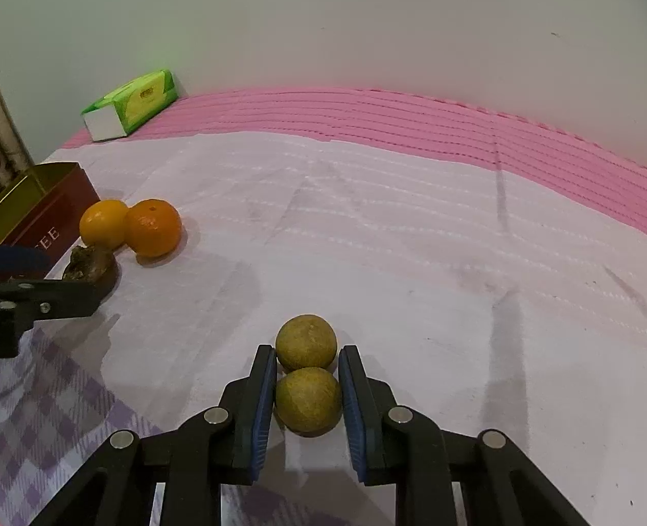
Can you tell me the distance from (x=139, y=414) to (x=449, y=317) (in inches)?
6.03

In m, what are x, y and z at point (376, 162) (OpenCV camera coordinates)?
(0.042, -0.079, 0.238)

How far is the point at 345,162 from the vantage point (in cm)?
24.0

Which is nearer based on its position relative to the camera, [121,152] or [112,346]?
[112,346]

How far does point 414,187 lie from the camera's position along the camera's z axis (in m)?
0.21

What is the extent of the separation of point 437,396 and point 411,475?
0.07 metres

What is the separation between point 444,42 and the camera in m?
0.28

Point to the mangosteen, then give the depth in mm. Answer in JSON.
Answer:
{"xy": [92, 261], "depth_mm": 155}

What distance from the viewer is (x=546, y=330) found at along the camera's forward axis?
0.13m

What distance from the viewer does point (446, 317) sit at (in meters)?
0.14

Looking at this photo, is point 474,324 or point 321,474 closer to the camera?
point 321,474

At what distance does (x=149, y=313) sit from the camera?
0.504 feet

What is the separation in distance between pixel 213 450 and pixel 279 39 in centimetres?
43.2

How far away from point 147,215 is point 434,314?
0.17 metres

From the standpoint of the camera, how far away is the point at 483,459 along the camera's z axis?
0.06 m

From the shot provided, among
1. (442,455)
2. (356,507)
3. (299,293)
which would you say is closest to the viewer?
(442,455)

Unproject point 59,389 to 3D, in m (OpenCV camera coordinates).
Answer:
(-0.146, 0.069, 0.118)

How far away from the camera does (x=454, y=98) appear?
32.0cm
